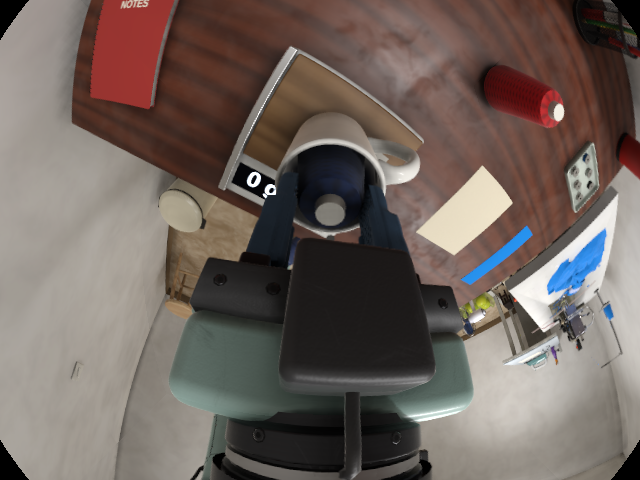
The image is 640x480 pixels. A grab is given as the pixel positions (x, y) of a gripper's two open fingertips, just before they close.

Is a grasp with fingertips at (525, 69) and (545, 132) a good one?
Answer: Yes

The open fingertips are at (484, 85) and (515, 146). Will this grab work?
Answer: No

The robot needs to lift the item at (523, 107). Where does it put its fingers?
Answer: [[527, 129], [539, 70]]

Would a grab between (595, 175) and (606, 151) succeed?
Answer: No

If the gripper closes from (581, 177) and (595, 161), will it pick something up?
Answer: Yes

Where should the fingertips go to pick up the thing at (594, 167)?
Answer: [[580, 164], [591, 137]]

